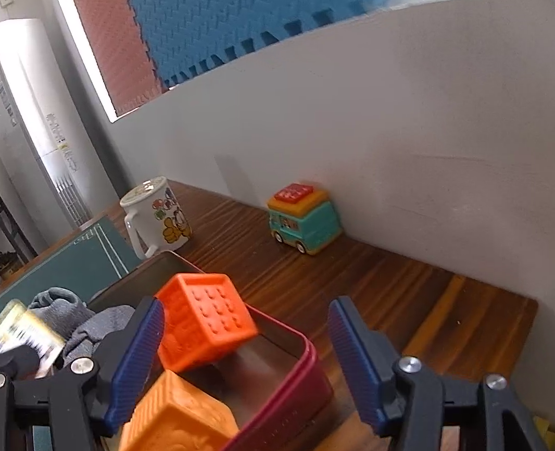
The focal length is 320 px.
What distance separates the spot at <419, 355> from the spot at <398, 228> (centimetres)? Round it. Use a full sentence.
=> A string stretched from the spot at <419, 355> to the spot at <398, 228> would measure 13 cm.
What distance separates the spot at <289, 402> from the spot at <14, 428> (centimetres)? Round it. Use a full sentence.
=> A string stretched from the spot at <289, 402> to the spot at <14, 428> would measure 15 cm.
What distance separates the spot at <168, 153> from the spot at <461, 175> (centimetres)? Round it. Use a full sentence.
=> A string stretched from the spot at <168, 153> to the spot at <461, 175> would measure 69 cm.
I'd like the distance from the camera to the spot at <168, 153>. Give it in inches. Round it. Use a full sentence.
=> The depth of the spot at <168, 153> is 29 in.
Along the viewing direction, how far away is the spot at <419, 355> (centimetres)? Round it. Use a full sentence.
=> Along the camera's viewing axis, the spot at <419, 355> is 21 cm out.
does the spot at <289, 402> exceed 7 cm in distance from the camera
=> Yep
